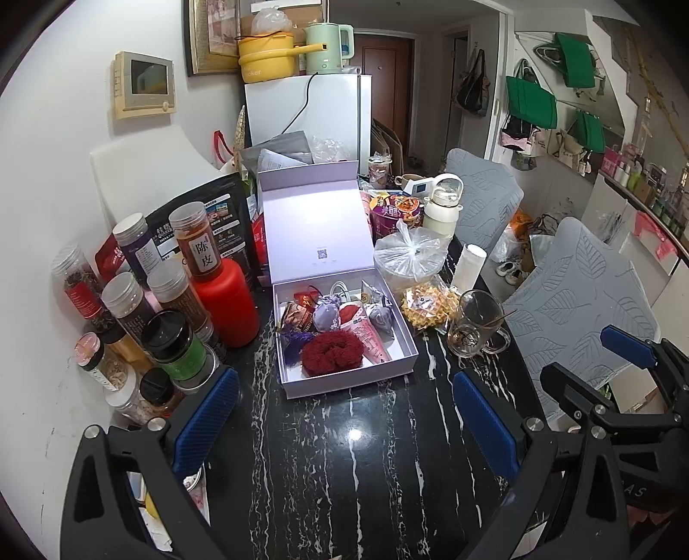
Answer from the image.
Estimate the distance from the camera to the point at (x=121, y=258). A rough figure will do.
Close to 34 centimetres.
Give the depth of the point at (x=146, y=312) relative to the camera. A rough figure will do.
It's about 29 centimetres away.
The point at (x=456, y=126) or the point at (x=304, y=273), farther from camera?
The point at (x=456, y=126) is further away.
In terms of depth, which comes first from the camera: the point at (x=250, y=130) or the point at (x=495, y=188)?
The point at (x=495, y=188) is the nearer one.
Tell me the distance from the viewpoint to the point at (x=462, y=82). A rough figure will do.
Depth: 156 centimetres.
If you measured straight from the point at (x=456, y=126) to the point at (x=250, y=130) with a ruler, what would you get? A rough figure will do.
Straight line: 255 centimetres.
